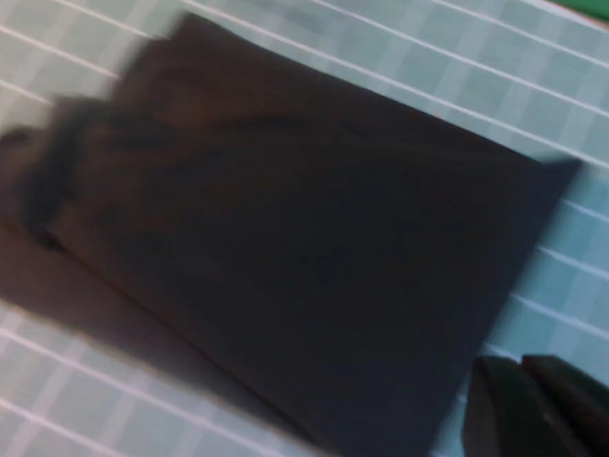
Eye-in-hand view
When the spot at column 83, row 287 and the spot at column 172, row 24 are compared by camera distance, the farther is the spot at column 172, row 24.
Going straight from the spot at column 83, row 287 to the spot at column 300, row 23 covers 24.7 cm.
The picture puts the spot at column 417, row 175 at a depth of 41.6 cm.
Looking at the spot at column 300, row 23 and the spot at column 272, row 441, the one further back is the spot at column 300, row 23.
